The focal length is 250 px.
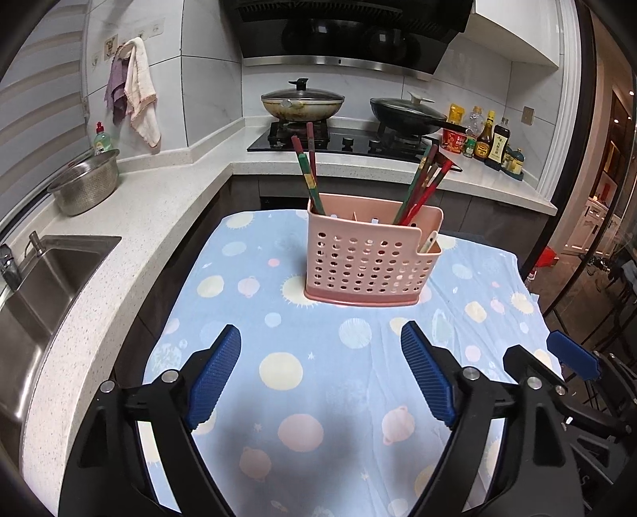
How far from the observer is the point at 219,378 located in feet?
0.280

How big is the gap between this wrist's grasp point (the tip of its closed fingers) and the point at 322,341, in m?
0.199

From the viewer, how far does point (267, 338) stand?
31.0cm

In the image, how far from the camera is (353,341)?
31.5cm

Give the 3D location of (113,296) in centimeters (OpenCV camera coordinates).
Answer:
(-29.7, 5.6, 25.7)

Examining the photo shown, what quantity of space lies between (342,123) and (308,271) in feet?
3.313

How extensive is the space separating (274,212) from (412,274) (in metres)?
0.314

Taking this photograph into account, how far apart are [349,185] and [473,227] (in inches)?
20.16

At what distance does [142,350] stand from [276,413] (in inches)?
9.72

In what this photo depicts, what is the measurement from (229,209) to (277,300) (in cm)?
45.6

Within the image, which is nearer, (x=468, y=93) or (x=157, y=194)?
(x=157, y=194)

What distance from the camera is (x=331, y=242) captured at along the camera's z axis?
11.64 inches

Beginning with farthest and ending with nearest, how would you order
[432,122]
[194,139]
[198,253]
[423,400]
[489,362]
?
[432,122], [194,139], [198,253], [489,362], [423,400]

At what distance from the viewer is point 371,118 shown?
1068 mm

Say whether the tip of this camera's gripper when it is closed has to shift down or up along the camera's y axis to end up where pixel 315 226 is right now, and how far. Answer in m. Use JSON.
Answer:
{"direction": "up", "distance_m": 0.072}

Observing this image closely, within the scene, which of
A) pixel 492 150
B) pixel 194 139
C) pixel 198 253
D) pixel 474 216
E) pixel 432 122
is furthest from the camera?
pixel 492 150

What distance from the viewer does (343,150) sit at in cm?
75.3

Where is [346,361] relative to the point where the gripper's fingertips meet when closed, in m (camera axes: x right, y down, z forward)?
(0.036, 0.097, 0.161)

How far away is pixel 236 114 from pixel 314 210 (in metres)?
1.012

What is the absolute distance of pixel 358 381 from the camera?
10.67 inches

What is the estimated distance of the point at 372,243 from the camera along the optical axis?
11.44 inches

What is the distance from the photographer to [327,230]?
286 millimetres

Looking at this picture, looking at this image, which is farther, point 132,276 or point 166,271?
point 166,271

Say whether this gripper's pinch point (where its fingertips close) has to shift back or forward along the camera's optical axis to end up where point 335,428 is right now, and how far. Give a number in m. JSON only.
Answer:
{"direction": "forward", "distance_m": 0.094}

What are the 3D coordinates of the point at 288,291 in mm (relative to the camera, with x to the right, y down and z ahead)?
(-48, 51, 373)

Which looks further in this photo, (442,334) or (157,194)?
(157,194)

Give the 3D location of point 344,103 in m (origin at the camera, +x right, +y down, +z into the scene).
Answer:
(0.125, -0.757, 1.025)
